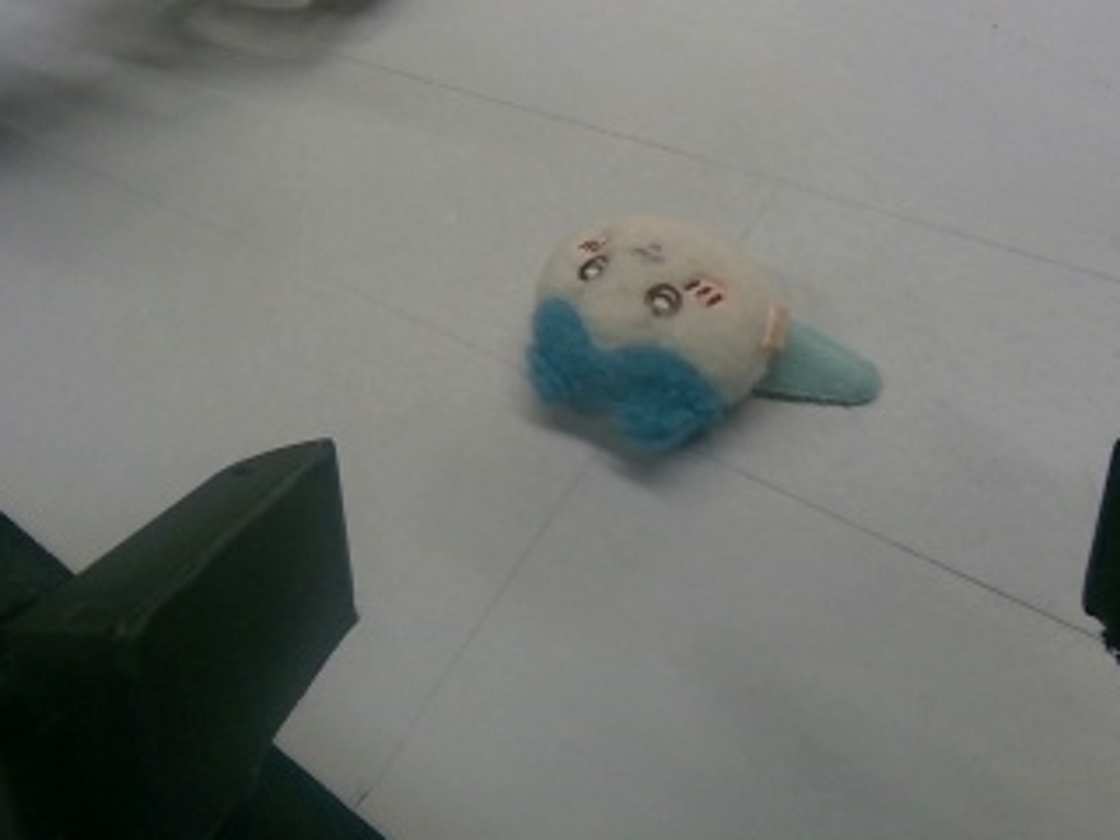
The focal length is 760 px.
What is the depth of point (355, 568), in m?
0.189
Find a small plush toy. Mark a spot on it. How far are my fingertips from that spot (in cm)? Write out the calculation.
Where the fingertips would meet: pixel (706, 463), depth ≈ 11.2 cm
Small plush toy: pixel (670, 337), depth ≈ 17.3 cm
Ahead = object depth - fingertip depth = 17.3 - 11.2 = 6.1 cm
Right of the fingertips ≈ -0.3 cm
Down from the fingertips ≈ -2.5 cm
Total distance = √(ahead² + right² + down²) = √(6.1² + (-0.3)² + (-2.5)²) = 6.6 cm
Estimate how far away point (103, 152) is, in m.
0.303
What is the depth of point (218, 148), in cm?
29.1
